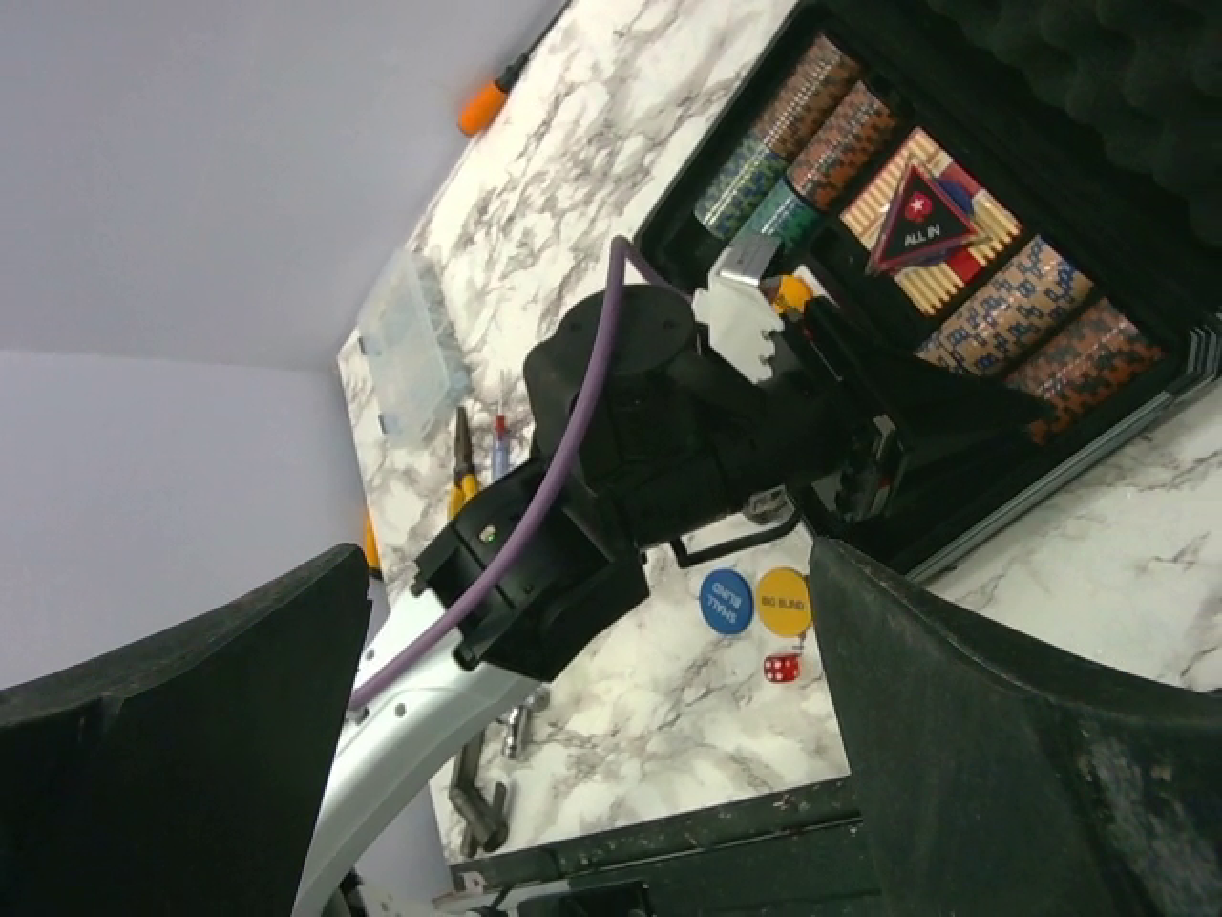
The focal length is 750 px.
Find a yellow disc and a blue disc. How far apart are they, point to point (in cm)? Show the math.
Yellow disc: at (783, 593), depth: about 52.1 cm
Blue disc: at (728, 606), depth: about 55.7 cm
Difference in the image plane: about 3.7 cm
Depth difference = 55.7 - 52.1 = 3.6 cm
Distance = sqrt(difference in the image plane^2 + depth difference^2) = sqrt(3.7^2 + 3.6^2) = 5.2 cm
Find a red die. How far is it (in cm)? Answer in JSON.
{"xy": [783, 667], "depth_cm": 50.9}
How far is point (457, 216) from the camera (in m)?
0.852
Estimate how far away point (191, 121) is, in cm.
71.1
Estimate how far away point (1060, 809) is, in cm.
6.5
